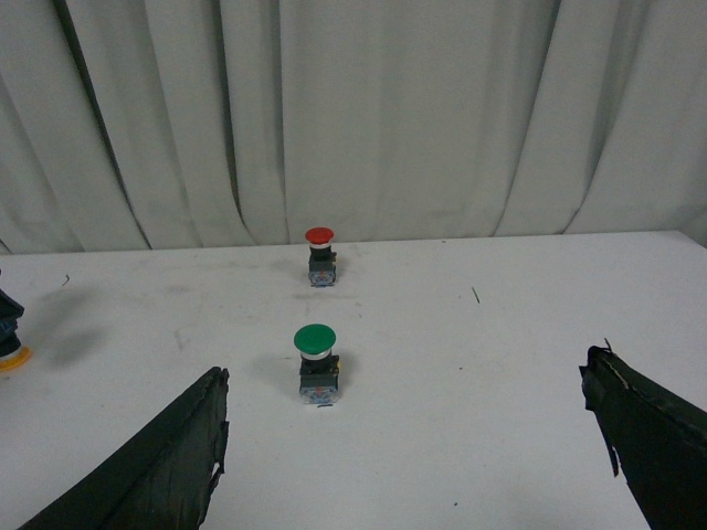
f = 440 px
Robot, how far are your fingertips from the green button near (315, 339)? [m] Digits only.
0.301
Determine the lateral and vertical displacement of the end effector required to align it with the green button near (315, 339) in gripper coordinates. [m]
left by 0.044, then down by 0.182
